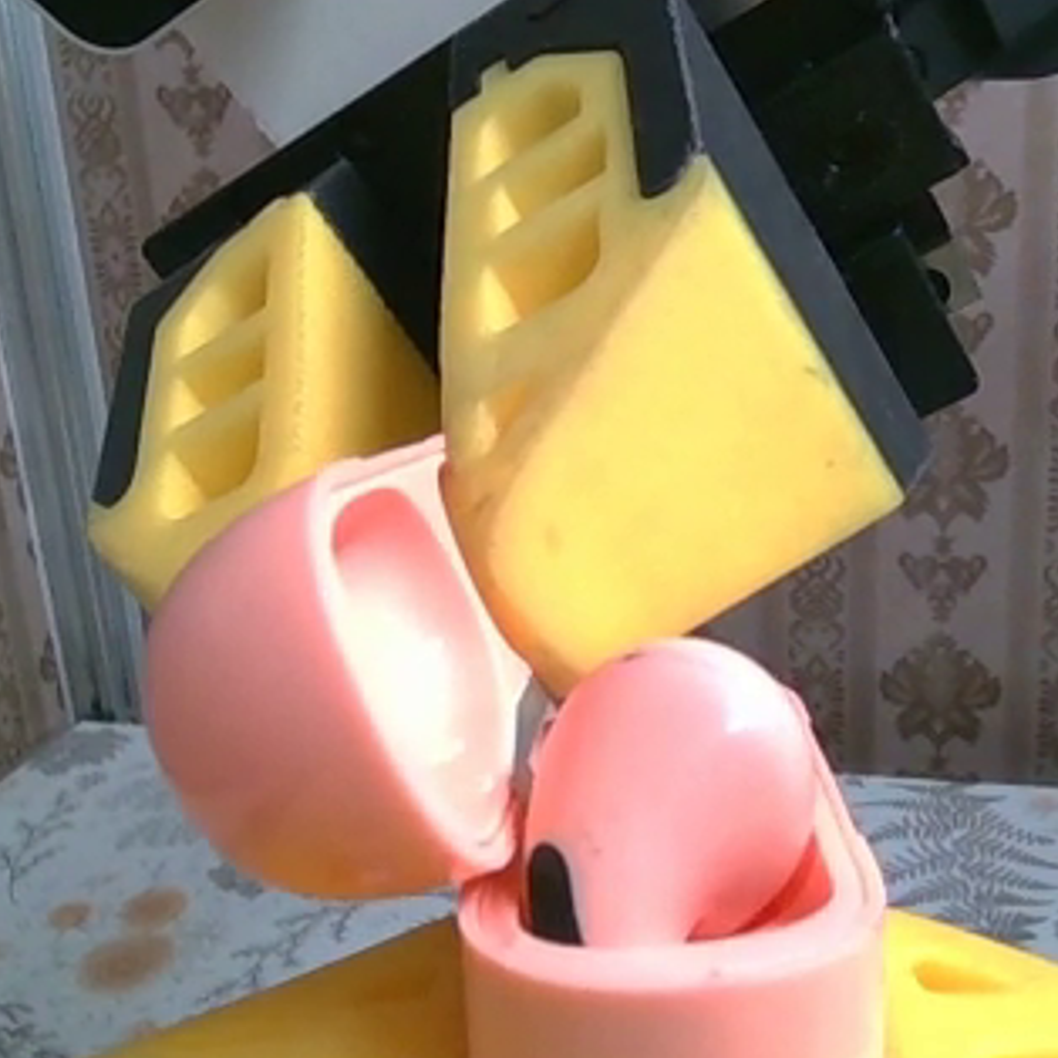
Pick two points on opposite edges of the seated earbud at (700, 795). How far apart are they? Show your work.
Physical size ≈ 1.4 cm
Edges: (534, 795), (817, 795)
Apparent size = 817 - 534 = 283 px
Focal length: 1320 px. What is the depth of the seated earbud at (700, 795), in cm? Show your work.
Depth = focal length × physical size / apparent size = 1320 × 1.4 / 283 = 6.5 cm
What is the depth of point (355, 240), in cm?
14.4
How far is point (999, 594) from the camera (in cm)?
72.6
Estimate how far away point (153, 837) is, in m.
0.681
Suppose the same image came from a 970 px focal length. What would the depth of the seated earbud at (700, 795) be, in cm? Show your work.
Depth = focal length × physical size / apparent size = 970 × 1.4 / 283 = 4.8 cm
